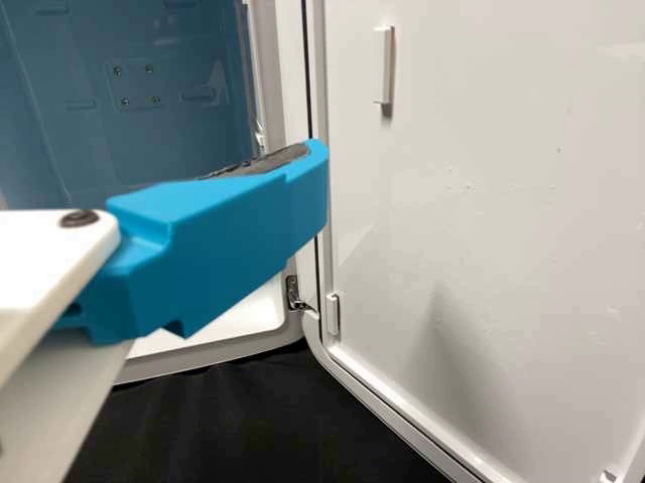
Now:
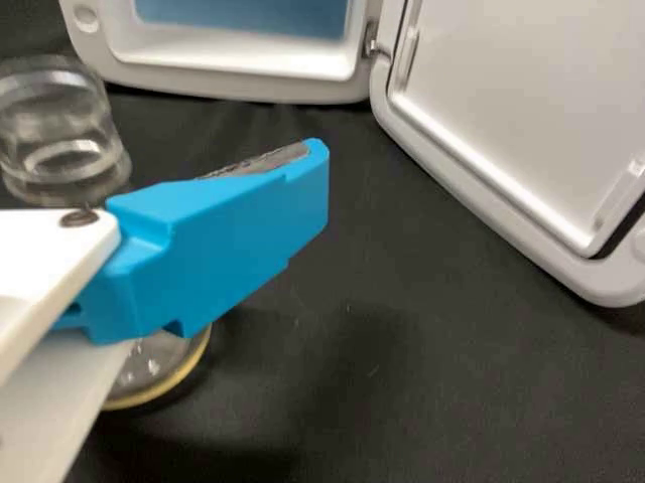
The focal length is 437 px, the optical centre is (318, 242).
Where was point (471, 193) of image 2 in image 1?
[437, 462]
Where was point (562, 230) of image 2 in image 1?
out of view
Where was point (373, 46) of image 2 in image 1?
[297, 300]
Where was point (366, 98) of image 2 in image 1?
[303, 338]
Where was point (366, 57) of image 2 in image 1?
[293, 308]
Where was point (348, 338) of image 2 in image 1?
out of view
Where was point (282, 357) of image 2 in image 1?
out of view
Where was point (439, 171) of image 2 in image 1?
[397, 431]
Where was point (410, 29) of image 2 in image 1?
[329, 292]
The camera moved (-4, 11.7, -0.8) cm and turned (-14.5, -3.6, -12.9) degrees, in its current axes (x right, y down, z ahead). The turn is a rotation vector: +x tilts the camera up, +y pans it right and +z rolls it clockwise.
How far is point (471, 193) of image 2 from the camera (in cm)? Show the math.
Same point in image 1: (437, 462)
Lens distortion: small
Corrected for the turn = (437, 462) rotated by (14.5, 3.6, 12.9) degrees = (418, 361)
Parallax in y = 361 - 193 = 168 px
Pixels from centre = 361 - 242 = 119 px
Depth = (focal length × move down - pixels from centre × move ahead) / parallax = (437 × 11.7 - 119 × (-0.8)) / 168 = (5112.9 - (-95.2)) / 168 = 5208.1 / 168 = 31.0 cm
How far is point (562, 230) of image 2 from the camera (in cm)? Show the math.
Same point in image 1: out of view, so can't triangulate
Depth by eye ≈ 26.0 cm
